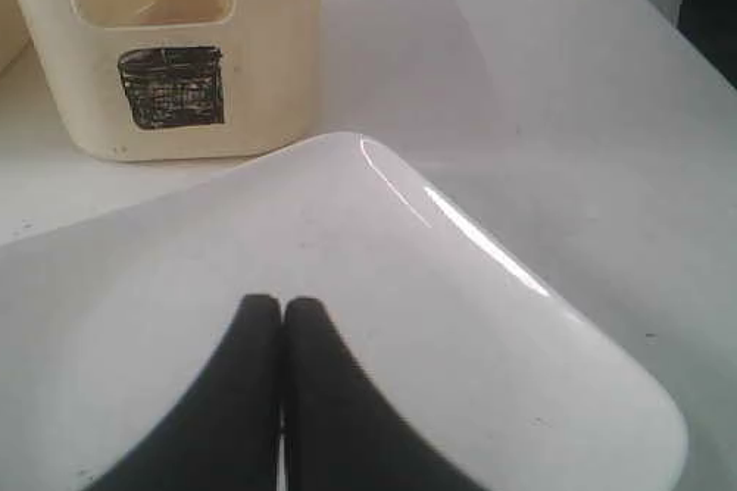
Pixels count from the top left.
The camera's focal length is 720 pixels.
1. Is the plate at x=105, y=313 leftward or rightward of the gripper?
Left.
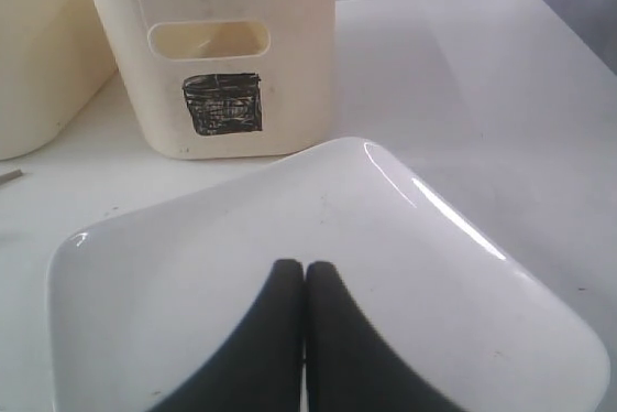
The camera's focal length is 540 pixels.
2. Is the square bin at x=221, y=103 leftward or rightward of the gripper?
Left.
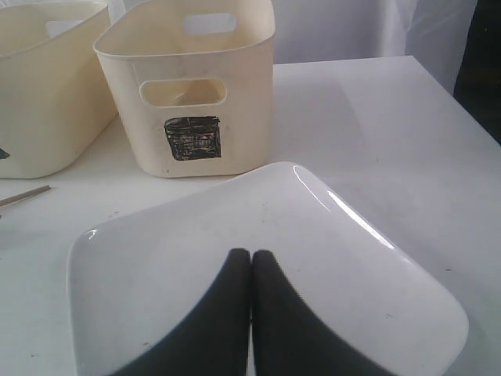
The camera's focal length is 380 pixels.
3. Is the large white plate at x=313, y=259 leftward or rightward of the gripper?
Right.
